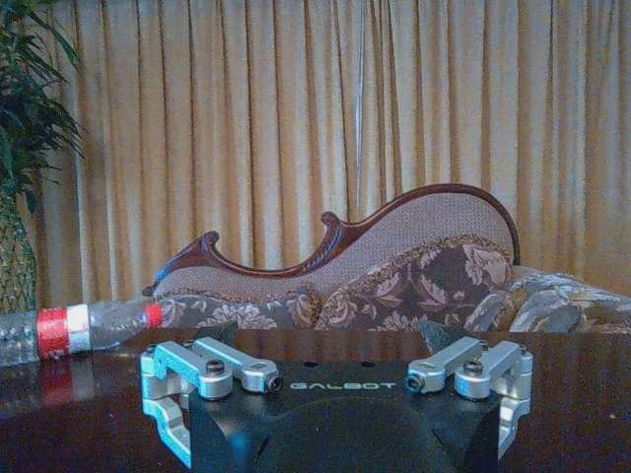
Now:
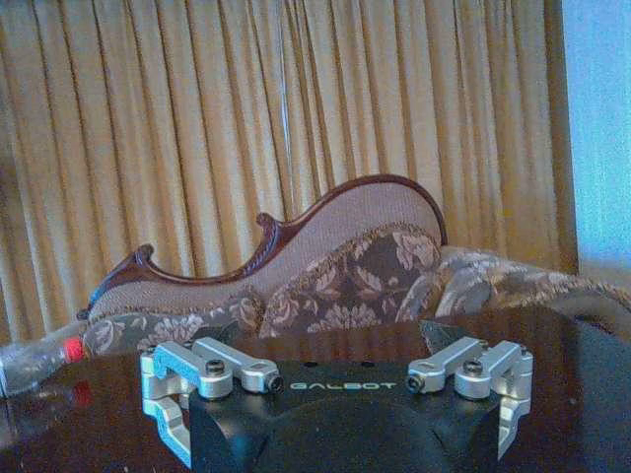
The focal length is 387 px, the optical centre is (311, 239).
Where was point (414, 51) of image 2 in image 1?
[501, 59]
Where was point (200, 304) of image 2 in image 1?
[258, 295]
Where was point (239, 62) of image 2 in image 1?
[318, 62]
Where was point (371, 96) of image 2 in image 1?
[449, 103]
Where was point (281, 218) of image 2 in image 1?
[345, 219]
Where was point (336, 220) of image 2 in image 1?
[403, 226]
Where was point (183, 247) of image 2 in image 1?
[245, 239]
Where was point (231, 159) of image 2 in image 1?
[300, 156]
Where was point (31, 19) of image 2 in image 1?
[133, 15]
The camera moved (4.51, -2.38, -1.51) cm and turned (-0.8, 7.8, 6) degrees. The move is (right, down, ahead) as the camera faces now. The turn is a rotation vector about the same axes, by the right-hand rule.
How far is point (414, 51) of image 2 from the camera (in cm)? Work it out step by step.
Same point in image 1: (501, 59)
Lens distortion: small
Without the rotation = (501, 59) rotated by (0.8, -7.8, -6) degrees = (422, 46)
Disparity in x = 422 - 414 = 8 px, too small to triangulate
Estimated depth ≈ 222.8 cm
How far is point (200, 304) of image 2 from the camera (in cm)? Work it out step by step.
Same point in image 1: (258, 295)
Lens distortion: small
Without the rotation = (258, 295) rotated by (0.8, -7.8, -6) degrees = (209, 299)
Disparity in x = 209 - 200 = 9 px, too small to triangulate
Estimated depth ≈ 161.3 cm
